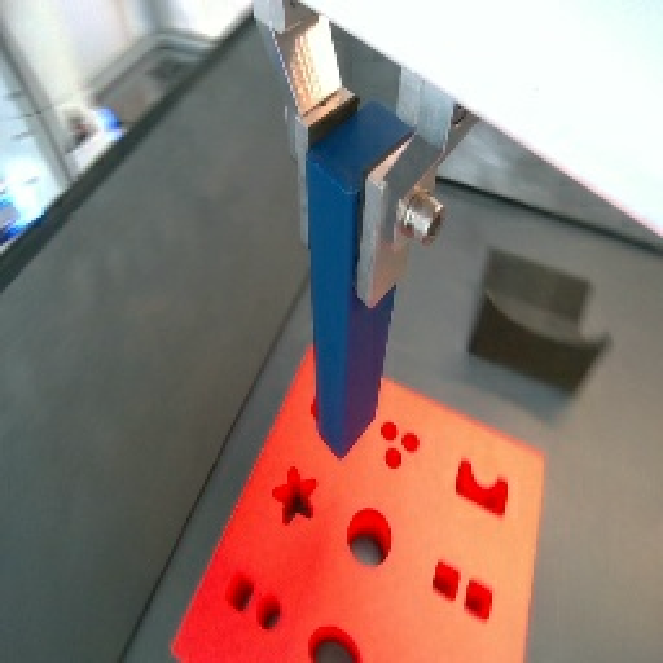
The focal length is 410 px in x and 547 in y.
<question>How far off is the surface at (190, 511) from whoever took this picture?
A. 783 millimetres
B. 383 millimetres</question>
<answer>B. 383 millimetres</answer>
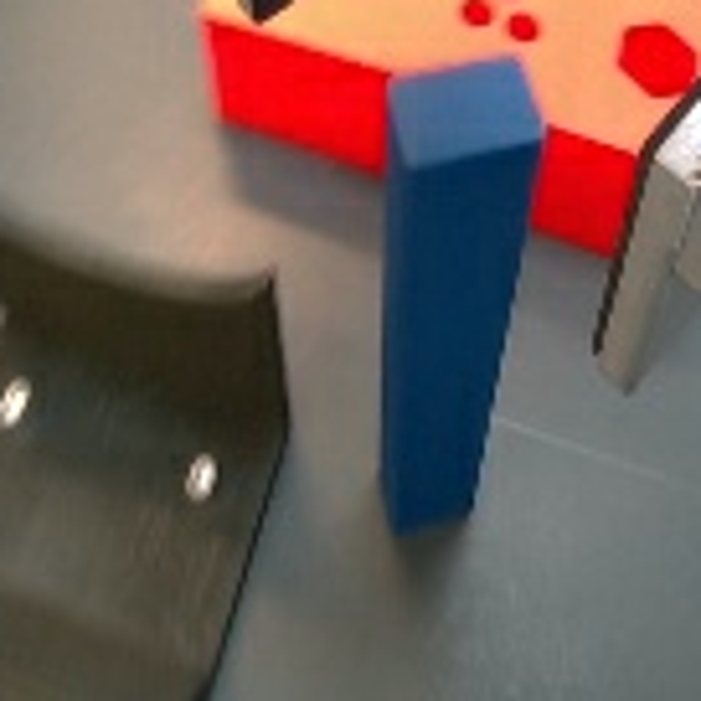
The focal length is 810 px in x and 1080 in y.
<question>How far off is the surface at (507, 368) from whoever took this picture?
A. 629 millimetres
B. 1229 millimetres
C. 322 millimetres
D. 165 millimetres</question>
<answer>C. 322 millimetres</answer>
